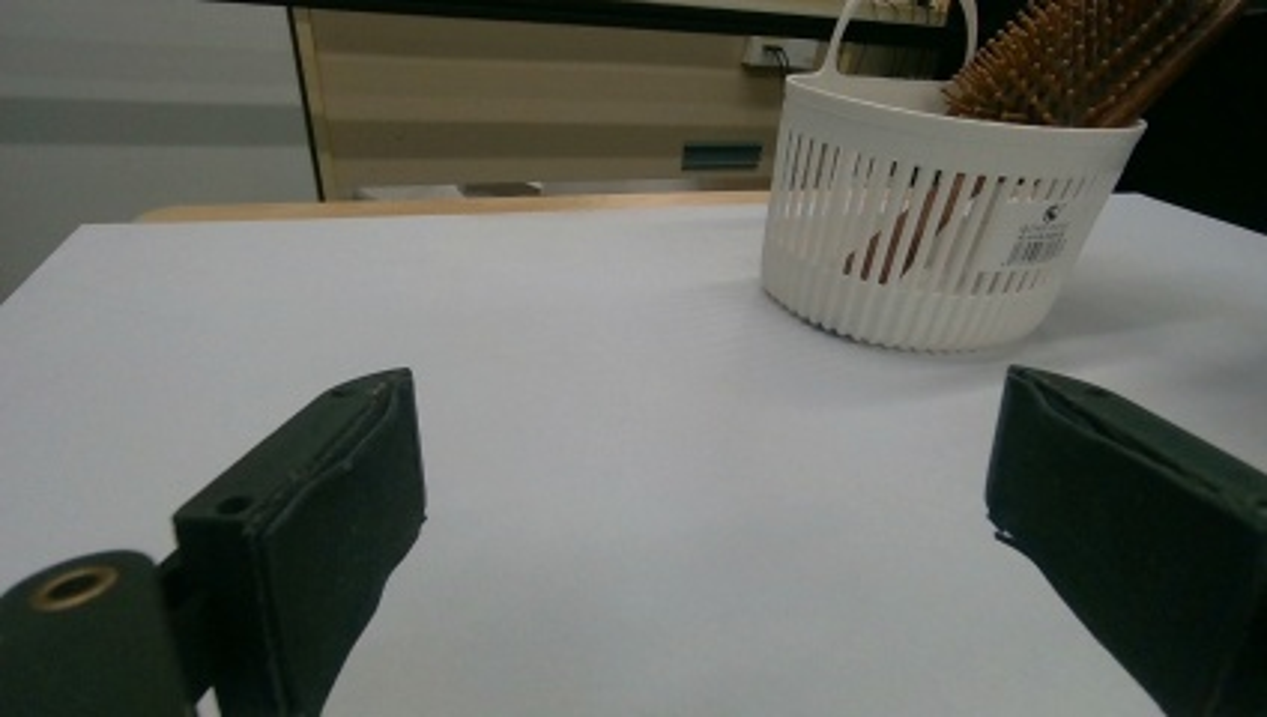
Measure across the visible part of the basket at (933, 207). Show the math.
Real size ~ 13.7 cm
Edge pixels: (782, 140), (1070, 263)
Size in the image = sqrt((1070 - 782)**2 + (263 - 140)**2) = 313 px
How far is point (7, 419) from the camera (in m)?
0.206
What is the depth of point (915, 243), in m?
0.265
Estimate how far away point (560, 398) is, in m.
0.240
